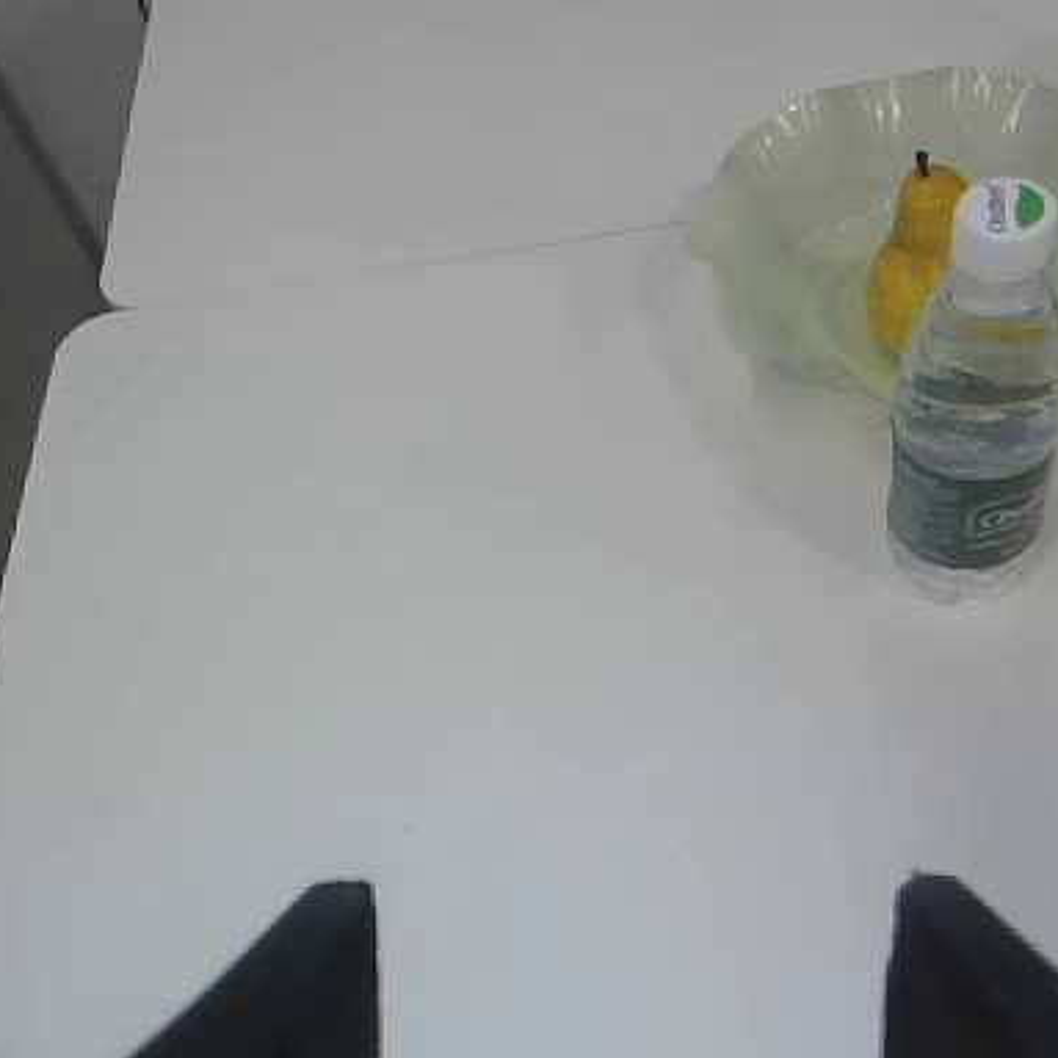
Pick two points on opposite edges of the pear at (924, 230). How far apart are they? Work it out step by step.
Real size ≈ 8.1 cm
Endpoints: (880, 344), (949, 166)
Apparent size = √((949 - 880)² + (344 - 166)²) = 191 px
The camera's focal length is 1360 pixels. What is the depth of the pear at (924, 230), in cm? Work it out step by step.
Depth = focal length × real size / apparent size = 1360 × 8.1 / 191 = 57.7 cm
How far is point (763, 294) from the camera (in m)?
0.65
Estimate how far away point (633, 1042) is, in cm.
47.2
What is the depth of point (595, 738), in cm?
54.3
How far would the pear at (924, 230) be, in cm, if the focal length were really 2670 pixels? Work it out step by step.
Depth = focal length × real size / apparent size = 2670 × 8.1 / 191 = 113.2 cm
